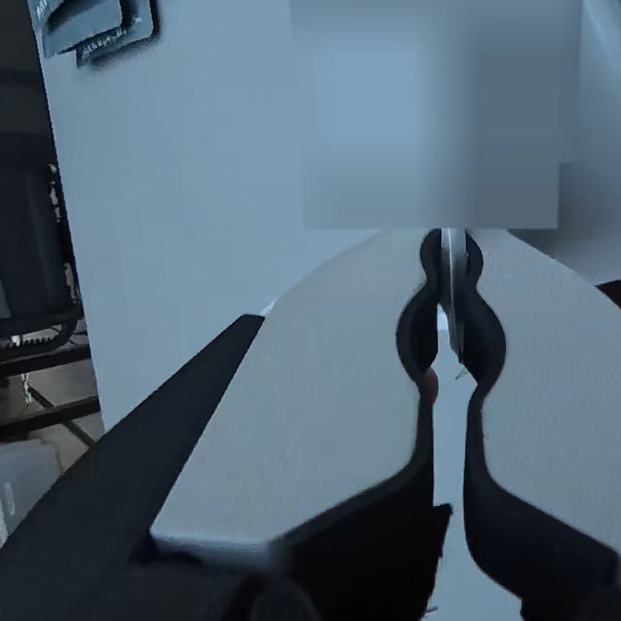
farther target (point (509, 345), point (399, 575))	point (399, 575)
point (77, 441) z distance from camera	362.7 cm
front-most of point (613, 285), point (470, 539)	point (470, 539)
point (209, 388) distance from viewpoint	8.7 cm
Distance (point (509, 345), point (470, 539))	2.7 cm
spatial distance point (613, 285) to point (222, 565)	20.1 cm
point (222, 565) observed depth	6.7 cm
